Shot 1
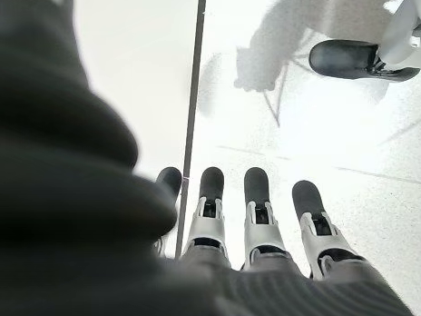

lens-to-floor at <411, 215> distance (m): 0.530
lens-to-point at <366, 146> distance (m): 0.541
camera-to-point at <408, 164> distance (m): 0.521
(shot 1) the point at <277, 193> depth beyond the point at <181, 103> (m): 0.084
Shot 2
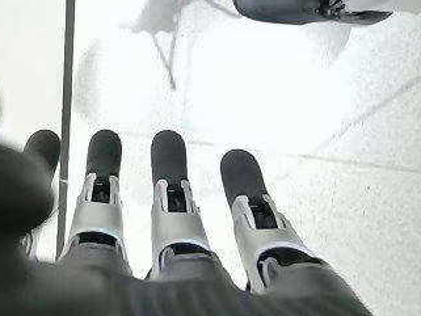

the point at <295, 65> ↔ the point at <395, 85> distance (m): 0.120
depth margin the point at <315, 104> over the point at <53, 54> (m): 0.122
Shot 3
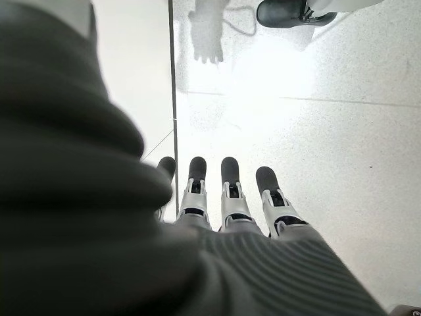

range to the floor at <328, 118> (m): 0.573
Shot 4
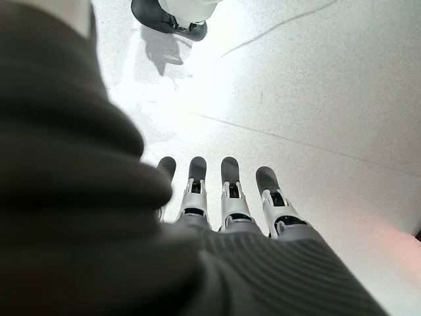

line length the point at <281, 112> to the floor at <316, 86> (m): 0.113
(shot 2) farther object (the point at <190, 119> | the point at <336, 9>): point at <190, 119>
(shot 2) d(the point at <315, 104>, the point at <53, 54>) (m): 0.360
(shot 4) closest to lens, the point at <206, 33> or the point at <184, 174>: point at <206, 33>
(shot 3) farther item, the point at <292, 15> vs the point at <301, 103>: point at <301, 103>
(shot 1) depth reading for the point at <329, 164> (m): 0.569
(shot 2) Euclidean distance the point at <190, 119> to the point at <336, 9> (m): 0.227
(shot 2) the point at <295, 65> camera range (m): 0.579
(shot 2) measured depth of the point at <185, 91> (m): 0.588
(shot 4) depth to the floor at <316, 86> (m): 0.562
